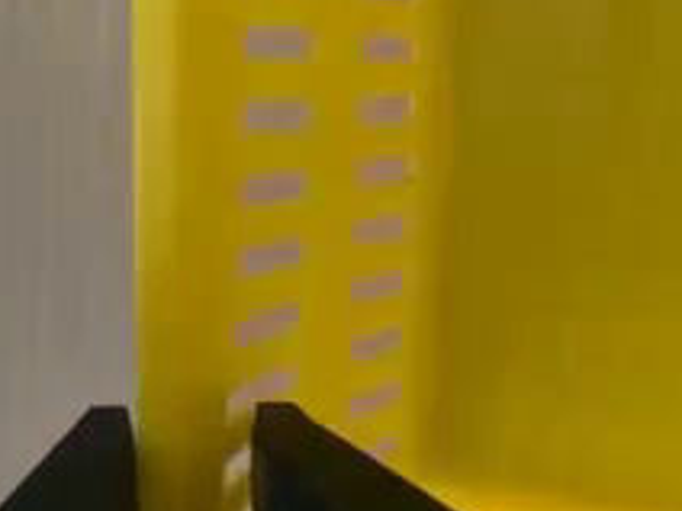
Quick one: depth of the yellow basket at pixel column 188, row 348, in metres?
Answer: 0.091 meters.
What's the range from the camera to the spot at pixel column 11, row 14, in metres?
Answer: 0.140 meters.
I want to know how far the spot at pixel column 88, row 351 is from the camera. Report lengths in metres.
Answer: 0.146 meters.
How far does the camera sit from the spot at pixel column 580, row 281, in metres?
Answer: 0.140 meters.
Camera-to-spot at pixel column 500, row 104 range, in metres?
Answer: 0.138 meters.
